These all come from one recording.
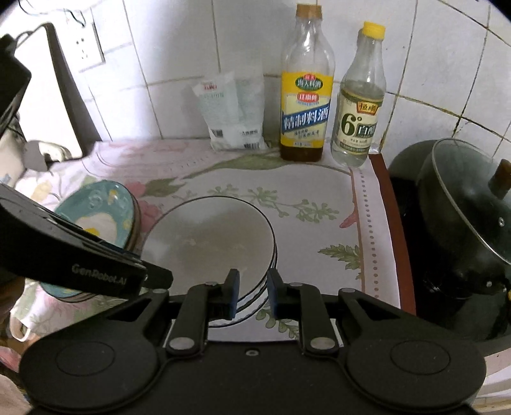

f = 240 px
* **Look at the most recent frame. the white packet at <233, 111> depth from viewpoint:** 13.6 inches
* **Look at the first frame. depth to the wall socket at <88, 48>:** 10.6 inches
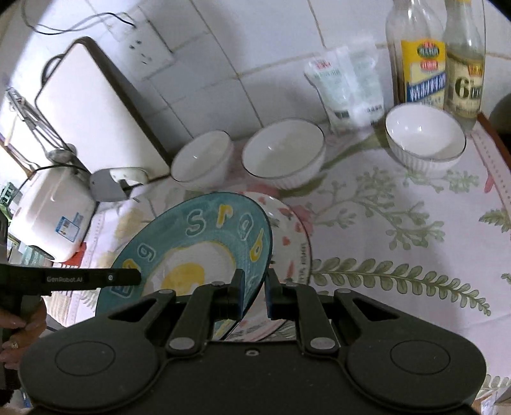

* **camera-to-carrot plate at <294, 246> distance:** 9.8 inches
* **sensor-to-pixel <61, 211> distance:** 17.8 inches
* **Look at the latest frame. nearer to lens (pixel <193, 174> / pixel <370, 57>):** pixel <370, 57>
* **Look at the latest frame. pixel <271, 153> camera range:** 13.6 inches
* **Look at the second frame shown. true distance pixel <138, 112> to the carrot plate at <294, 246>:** 14.3 inches
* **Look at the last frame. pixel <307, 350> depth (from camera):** 2.1 inches
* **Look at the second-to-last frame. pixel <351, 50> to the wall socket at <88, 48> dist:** 17.8 inches
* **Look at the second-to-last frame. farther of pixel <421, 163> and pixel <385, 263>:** pixel <421, 163>
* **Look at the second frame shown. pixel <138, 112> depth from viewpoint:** 14.7 inches
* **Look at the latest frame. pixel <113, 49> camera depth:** 10.7 inches
